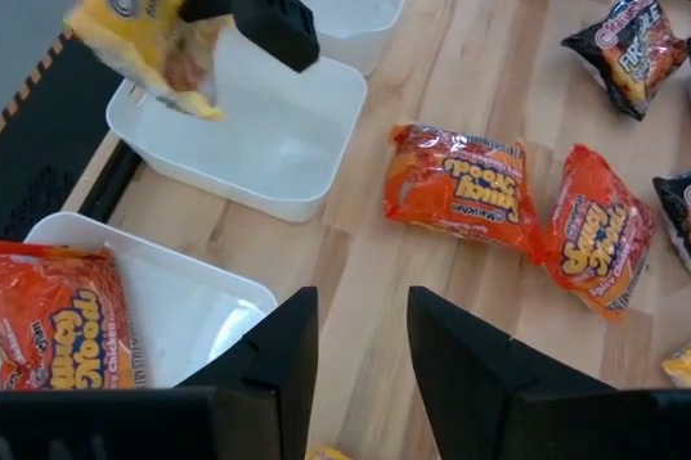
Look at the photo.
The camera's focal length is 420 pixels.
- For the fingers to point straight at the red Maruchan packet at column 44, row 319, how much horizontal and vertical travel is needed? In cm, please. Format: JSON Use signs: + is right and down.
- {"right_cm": -20.0, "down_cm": 9.4}
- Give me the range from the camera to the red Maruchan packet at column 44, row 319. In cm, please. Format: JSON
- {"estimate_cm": 28.0}
